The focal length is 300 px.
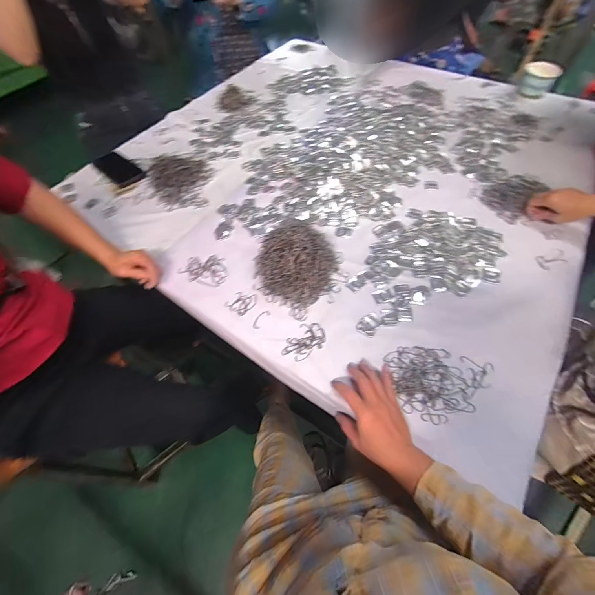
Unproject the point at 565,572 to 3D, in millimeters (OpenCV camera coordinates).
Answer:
(243, 248, 263)

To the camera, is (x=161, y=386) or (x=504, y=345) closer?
(x=504, y=345)

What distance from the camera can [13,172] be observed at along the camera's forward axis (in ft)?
1.84

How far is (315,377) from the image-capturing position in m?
0.52

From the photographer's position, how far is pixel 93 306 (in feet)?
2.44

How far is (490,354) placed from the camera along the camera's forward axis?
19.40 inches

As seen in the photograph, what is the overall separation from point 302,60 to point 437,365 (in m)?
1.29

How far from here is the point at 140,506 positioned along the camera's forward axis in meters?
1.09

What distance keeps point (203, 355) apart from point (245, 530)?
0.82 m

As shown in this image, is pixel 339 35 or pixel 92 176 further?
pixel 339 35

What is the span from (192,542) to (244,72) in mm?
1738

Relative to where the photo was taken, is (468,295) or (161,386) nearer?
(468,295)

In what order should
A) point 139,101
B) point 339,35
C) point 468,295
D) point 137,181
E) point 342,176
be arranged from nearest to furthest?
point 468,295 < point 342,176 < point 137,181 < point 139,101 < point 339,35

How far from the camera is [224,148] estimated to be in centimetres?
87.6

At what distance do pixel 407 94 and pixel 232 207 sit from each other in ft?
2.38

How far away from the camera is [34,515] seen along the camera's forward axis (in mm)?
1174

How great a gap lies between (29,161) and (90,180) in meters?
0.96

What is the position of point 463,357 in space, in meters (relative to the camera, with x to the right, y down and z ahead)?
(0.285, 0.102, 0.495)

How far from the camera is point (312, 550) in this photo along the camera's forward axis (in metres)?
0.37

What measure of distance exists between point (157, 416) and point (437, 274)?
82.7cm

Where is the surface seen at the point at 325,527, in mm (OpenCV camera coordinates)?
(38, 304, 401)

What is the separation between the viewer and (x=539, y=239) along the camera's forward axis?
612 millimetres

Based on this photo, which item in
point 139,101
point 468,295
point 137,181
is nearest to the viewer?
point 468,295
